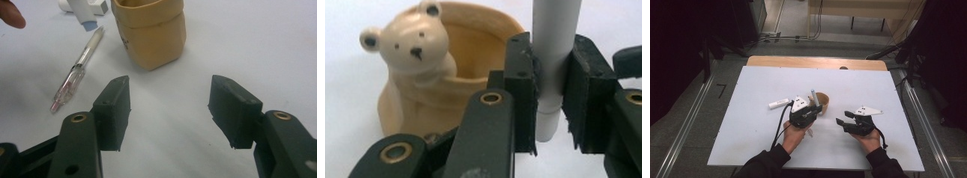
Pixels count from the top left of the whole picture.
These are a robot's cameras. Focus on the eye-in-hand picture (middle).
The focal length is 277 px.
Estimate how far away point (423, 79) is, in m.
0.122
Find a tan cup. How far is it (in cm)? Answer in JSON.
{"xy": [441, 84], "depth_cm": 12.8}
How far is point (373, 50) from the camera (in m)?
0.115
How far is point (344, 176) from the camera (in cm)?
15.6
